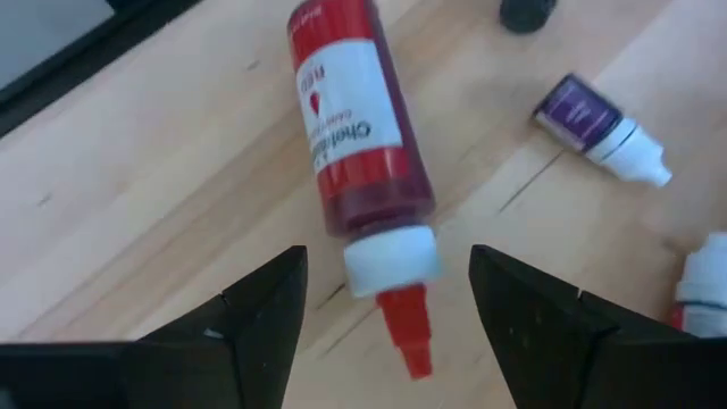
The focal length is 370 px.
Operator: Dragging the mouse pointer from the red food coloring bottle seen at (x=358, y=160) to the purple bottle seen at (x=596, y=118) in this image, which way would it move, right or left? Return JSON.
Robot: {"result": "right"}
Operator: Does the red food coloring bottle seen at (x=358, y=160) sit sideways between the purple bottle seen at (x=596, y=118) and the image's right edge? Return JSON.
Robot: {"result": "no"}
